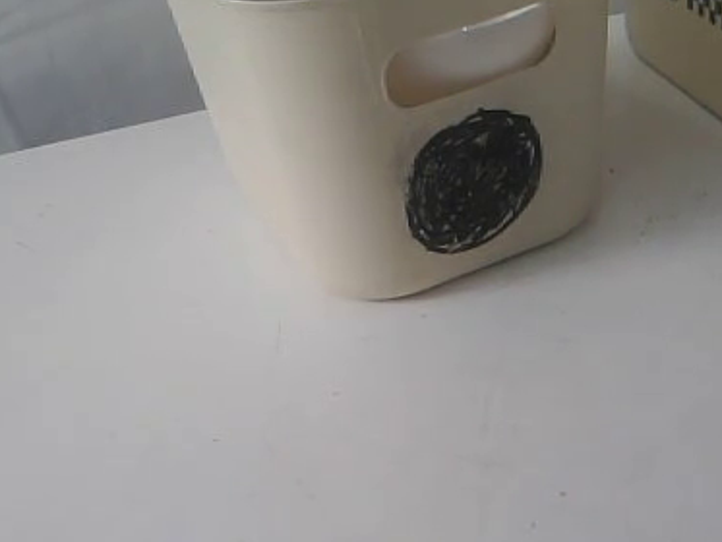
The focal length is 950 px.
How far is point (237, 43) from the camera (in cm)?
38.1
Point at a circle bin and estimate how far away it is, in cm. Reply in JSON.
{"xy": [397, 190], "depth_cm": 42.0}
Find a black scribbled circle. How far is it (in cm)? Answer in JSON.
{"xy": [475, 177], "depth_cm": 43.0}
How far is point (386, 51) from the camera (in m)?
0.37
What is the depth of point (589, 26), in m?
0.41
